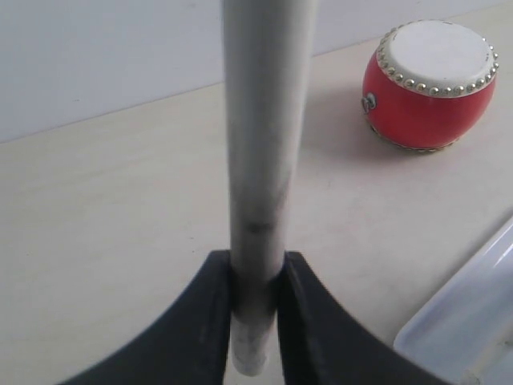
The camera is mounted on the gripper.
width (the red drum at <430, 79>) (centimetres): 13.2
